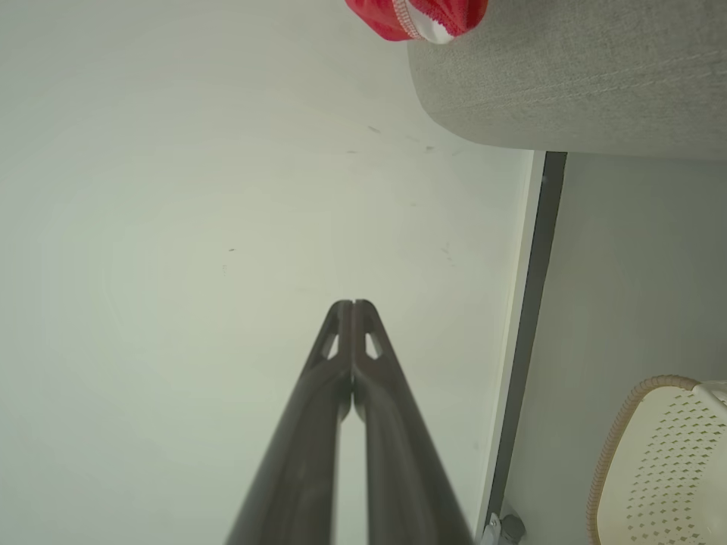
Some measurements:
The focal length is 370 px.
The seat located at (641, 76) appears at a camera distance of 6.3 inches.
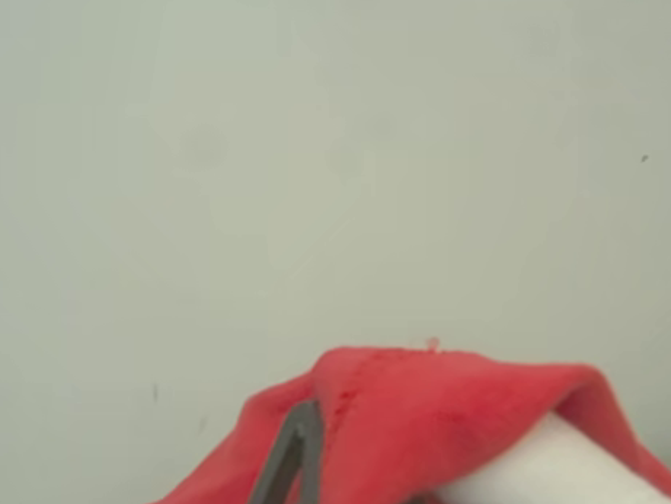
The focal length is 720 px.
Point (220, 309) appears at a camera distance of 20.9 inches.
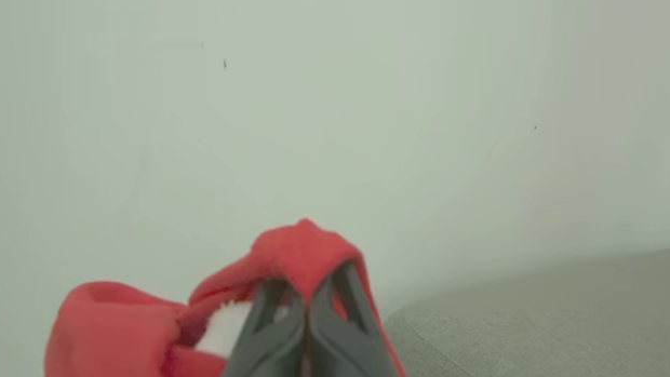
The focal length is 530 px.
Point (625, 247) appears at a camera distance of 45.9 inches.
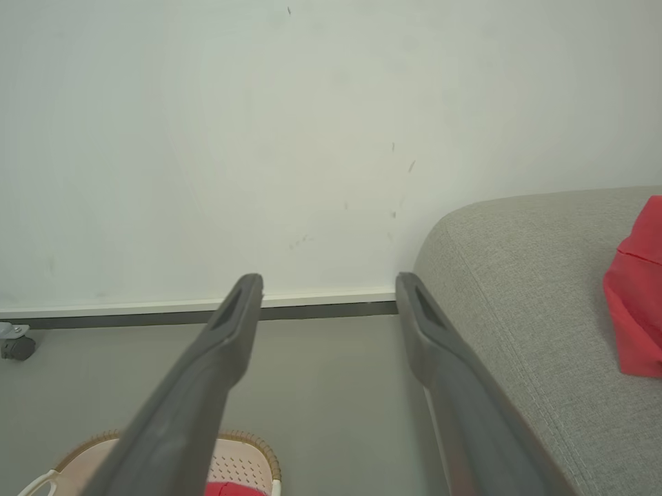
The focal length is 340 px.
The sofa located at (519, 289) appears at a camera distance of 12.1 inches.
